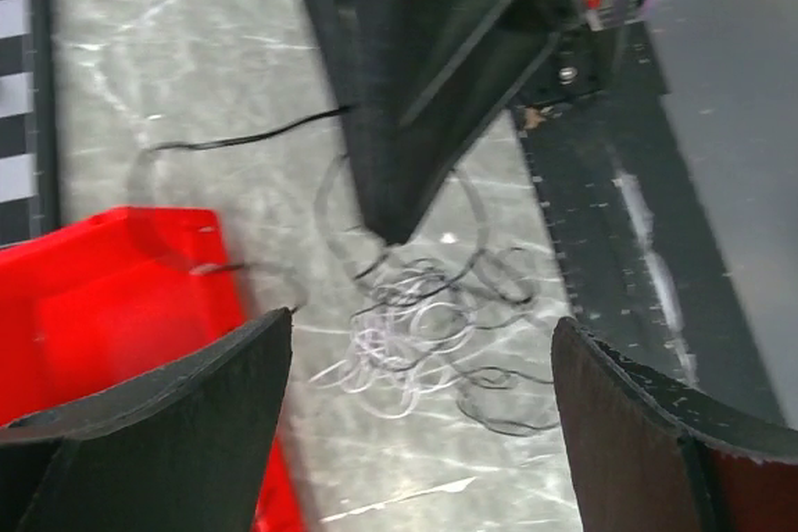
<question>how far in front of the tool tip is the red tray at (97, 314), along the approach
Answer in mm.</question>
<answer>148mm</answer>
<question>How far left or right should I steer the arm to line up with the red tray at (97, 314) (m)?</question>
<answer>0.260m left</answer>
